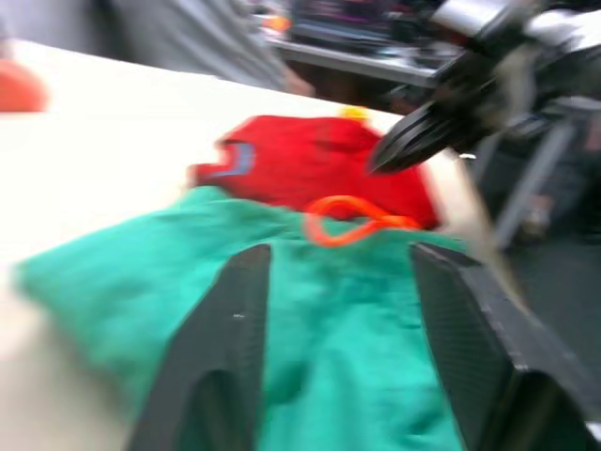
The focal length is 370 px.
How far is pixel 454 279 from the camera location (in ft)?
0.245

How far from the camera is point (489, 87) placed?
24.4 centimetres

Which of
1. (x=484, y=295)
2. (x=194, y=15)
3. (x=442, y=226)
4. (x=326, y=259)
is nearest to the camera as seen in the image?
(x=484, y=295)

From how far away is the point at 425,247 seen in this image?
92 mm

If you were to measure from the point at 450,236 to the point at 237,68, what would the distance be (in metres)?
0.755

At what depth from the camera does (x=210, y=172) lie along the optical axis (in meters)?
0.346

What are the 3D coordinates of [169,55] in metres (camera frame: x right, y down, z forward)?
(-0.322, -0.415, 0.906)

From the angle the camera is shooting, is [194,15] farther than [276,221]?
Yes

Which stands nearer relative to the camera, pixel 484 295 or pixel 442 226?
pixel 484 295

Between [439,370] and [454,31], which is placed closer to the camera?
[439,370]

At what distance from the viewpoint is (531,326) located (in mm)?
62

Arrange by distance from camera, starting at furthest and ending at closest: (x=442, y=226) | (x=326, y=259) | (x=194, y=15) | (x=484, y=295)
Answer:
(x=194, y=15) → (x=442, y=226) → (x=326, y=259) → (x=484, y=295)

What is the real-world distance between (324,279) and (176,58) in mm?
886

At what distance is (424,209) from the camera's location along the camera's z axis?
1.126 ft

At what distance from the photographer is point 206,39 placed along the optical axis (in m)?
0.885

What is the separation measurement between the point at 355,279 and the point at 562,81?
0.617 ft

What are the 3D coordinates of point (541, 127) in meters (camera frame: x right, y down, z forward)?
(0.167, -0.067, 0.253)

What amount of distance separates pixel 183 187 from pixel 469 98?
24.5 cm

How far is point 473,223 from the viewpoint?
0.365 m

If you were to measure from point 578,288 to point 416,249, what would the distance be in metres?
0.292

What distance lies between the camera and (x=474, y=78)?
0.807 feet

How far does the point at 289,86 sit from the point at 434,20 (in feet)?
2.455

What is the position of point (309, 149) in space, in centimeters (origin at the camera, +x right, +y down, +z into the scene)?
(1.0, -8.0, 39.9)
